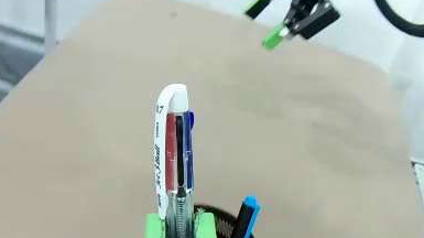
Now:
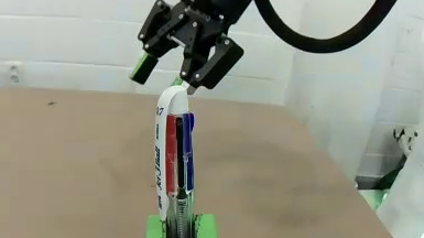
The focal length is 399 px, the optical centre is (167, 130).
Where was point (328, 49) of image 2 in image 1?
[416, 33]
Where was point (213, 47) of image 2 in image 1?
[315, 5]
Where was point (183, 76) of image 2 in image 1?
[285, 23]
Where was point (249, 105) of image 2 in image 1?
[347, 58]
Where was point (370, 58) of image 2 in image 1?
out of view
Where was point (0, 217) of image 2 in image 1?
[111, 103]
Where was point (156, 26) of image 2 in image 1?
out of view
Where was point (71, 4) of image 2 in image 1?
out of view
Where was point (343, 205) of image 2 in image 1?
[391, 171]
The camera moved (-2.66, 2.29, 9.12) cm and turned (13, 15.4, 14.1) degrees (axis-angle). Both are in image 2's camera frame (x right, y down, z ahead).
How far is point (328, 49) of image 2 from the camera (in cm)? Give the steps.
Same point in image 1: (416, 33)
Lens distortion: too large to triangulate
Depth ≈ 43.7 cm
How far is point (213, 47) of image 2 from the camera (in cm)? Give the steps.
Same point in image 1: (315, 5)
Lens distortion: too large to triangulate
Depth ≈ 43.0 cm
